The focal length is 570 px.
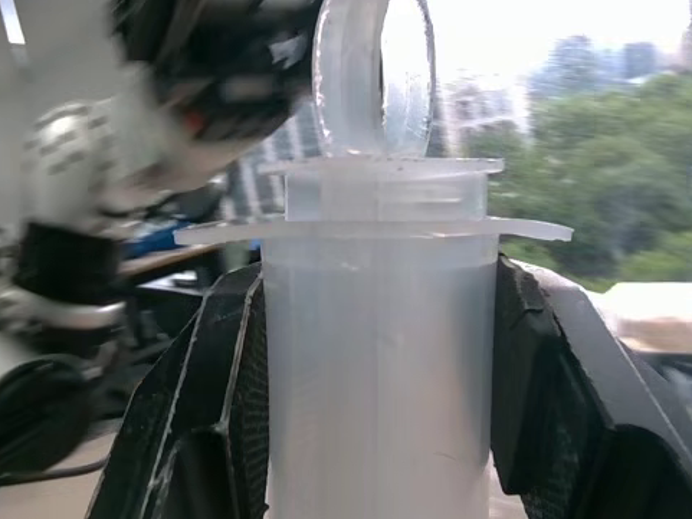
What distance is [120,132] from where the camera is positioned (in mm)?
258

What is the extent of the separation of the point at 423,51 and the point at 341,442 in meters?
0.06

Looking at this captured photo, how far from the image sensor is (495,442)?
0.284 feet

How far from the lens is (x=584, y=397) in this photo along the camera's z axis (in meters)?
0.06

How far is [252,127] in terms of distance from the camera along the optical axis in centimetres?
22.8

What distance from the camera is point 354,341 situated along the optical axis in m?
0.08

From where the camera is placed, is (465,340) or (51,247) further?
(51,247)

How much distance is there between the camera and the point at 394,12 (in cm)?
8.0

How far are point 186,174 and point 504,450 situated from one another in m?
0.22

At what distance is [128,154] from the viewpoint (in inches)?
10.30

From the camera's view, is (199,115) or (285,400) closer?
(285,400)

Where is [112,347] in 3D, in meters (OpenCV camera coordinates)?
(-0.135, 0.051, 0.320)

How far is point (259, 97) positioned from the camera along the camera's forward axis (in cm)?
21.0

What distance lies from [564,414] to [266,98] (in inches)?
6.87

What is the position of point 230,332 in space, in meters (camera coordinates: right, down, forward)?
(-0.016, 0.010, 0.076)

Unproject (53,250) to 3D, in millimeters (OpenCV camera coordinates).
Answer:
(-150, -4, 280)

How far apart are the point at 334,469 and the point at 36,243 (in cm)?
25.0

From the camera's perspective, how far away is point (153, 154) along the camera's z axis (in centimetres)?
25.4

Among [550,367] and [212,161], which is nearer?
[550,367]

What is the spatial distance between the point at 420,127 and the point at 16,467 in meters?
0.31
